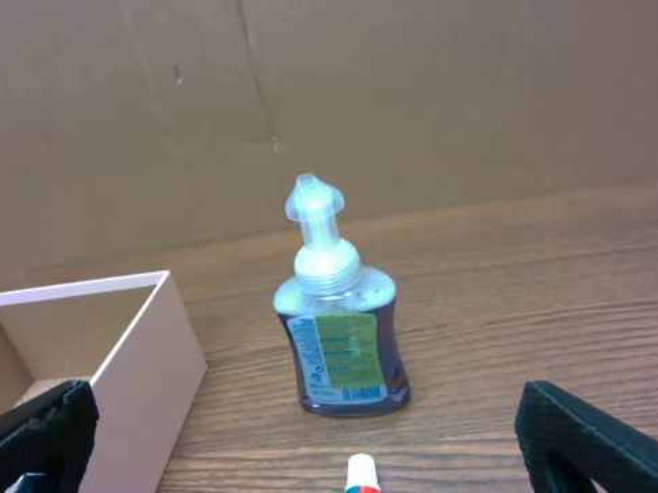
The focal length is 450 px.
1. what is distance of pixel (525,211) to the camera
55.8 cm
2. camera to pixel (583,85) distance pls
53.2 cm
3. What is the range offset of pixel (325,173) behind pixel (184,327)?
23.2 cm
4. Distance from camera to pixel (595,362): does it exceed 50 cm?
no
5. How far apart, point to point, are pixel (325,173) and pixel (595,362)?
37.7 cm
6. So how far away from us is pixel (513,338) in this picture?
36.9 cm
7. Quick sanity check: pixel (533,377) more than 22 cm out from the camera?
yes
